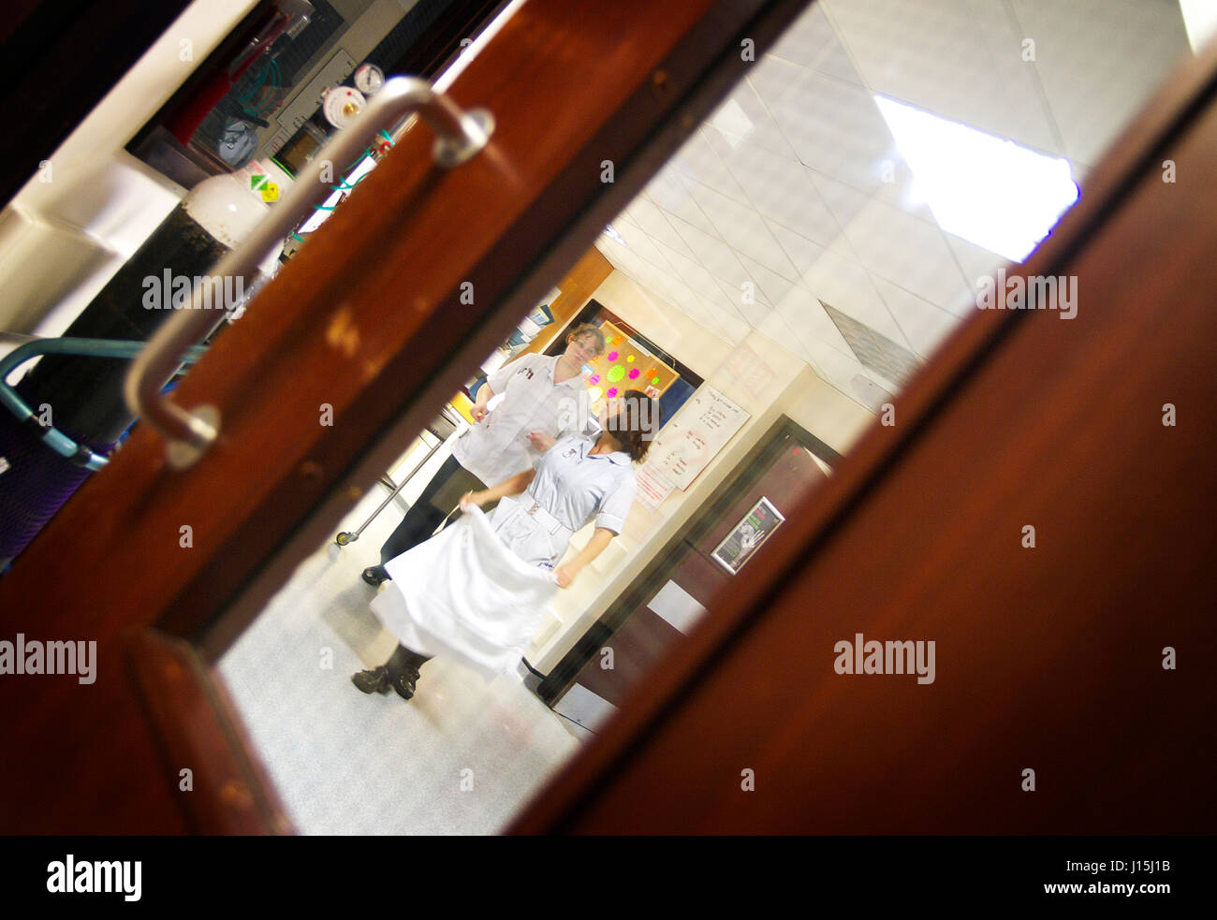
Sanity check: how long is the woman carrying white linen really? Don't use digits.

Five feet

Looking at this photo, what's the depth of the woman carrying white linen? Don't use digits.

Ten feet

In the real world, how wide is the woman carrying white linen? Don't use digits.

Two feet

